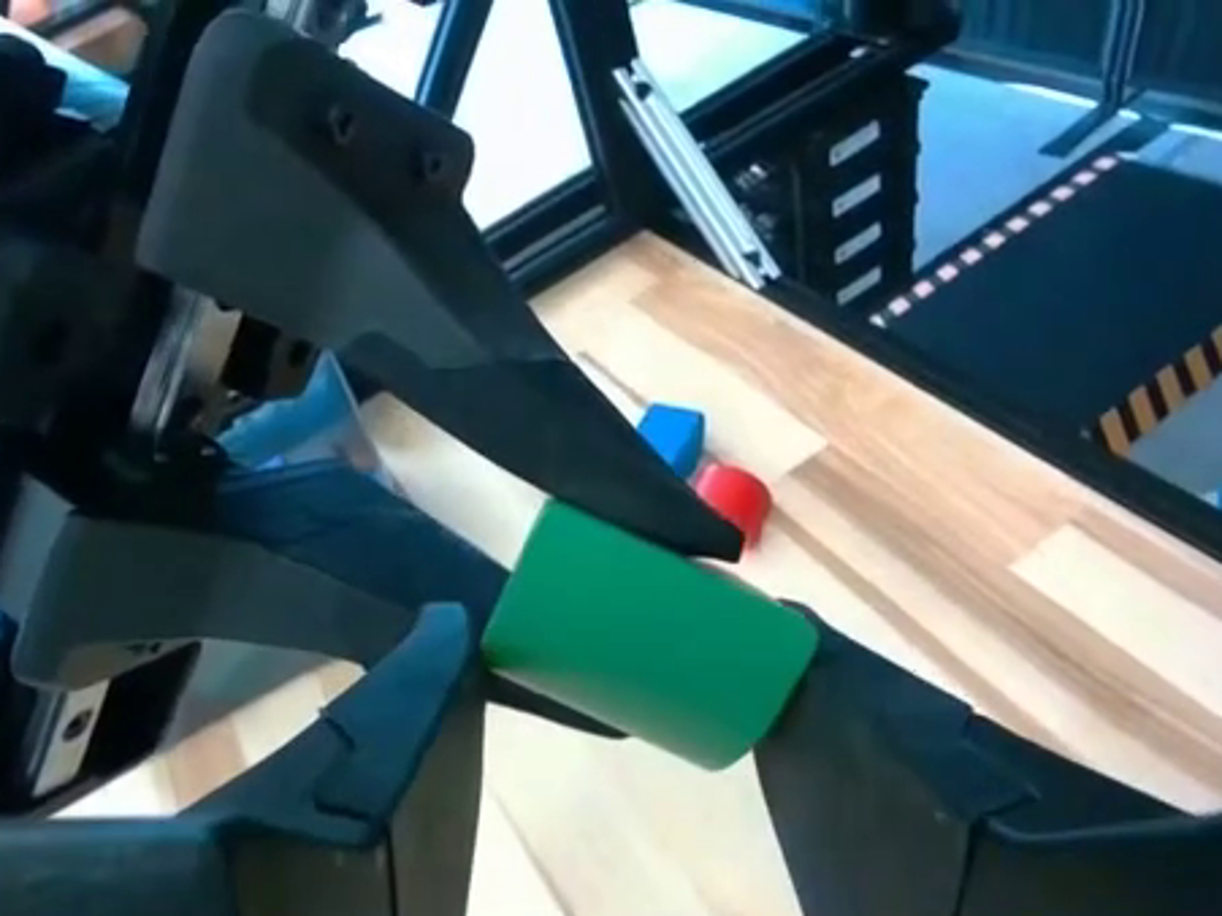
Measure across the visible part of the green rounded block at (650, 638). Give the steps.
Real size ≈ 2.1 cm
Edges: (611, 725), (686, 560)
Size in pixels = √((686 − 611)² + (725 − 560)²) = 181 px
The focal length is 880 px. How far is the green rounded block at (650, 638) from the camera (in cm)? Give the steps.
Depth = focal length × real size / size in pixels = 880 × 2.1 / 181 = 10.2 cm
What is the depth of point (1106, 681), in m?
0.309
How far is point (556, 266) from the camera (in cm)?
57.1
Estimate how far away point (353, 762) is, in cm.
6.6
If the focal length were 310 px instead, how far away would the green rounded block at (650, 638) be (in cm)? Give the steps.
Depth = focal length × real size / size in pixels = 310 × 2.1 / 181 = 3.6 cm
